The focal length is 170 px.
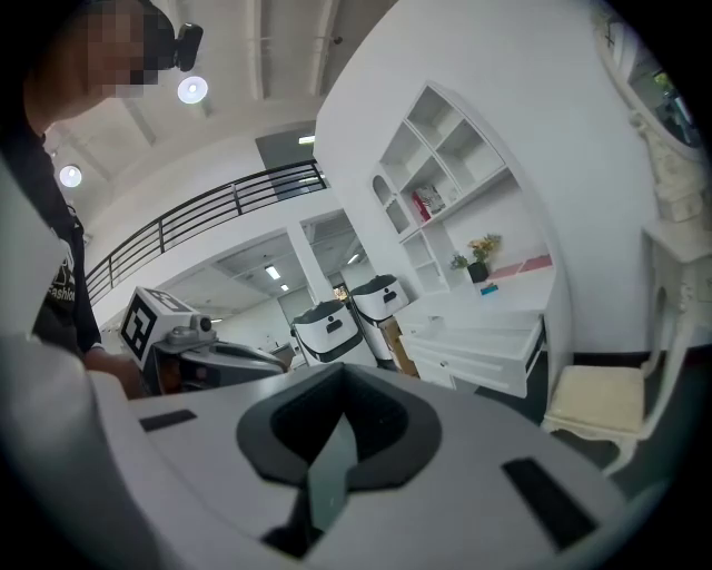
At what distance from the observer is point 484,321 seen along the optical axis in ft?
1.92

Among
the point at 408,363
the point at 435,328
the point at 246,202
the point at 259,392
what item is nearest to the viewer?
the point at 259,392

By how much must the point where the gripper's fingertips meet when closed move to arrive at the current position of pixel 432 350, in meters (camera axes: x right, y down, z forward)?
(0.367, 0.230, 0.536)

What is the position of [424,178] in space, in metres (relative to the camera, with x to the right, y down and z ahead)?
(0.573, -0.783, 1.069)

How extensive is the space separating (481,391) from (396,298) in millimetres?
1144

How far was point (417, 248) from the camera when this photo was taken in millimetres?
1447

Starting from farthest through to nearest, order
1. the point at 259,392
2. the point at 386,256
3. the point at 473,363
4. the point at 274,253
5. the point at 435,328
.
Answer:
the point at 274,253 > the point at 386,256 > the point at 435,328 > the point at 473,363 > the point at 259,392

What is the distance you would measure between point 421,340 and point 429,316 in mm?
249

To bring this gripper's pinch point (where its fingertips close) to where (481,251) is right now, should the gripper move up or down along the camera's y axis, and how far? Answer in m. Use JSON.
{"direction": "up", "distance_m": 0.253}

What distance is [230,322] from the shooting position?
4972mm

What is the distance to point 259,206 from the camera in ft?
8.34

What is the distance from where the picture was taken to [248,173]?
8.498 ft

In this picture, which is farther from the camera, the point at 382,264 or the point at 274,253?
the point at 274,253

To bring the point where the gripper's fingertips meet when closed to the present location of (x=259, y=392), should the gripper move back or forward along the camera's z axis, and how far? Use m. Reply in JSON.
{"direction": "back", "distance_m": 0.037}

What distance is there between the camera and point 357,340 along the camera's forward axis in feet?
5.37

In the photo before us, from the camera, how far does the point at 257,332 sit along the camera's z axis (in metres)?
5.12

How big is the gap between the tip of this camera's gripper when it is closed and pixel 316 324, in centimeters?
145.8

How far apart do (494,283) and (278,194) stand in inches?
127.25

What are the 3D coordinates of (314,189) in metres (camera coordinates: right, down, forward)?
(-0.620, -1.755, 2.872)

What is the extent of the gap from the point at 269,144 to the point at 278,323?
5185mm

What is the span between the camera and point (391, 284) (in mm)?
1777

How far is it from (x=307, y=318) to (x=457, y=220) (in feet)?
4.96

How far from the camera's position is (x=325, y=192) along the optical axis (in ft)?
8.79

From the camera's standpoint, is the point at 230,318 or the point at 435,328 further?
the point at 230,318

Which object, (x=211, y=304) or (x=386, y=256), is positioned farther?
(x=211, y=304)

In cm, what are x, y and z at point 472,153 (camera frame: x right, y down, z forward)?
(77.6, -81.3, 74.3)

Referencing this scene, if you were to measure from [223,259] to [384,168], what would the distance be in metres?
3.11
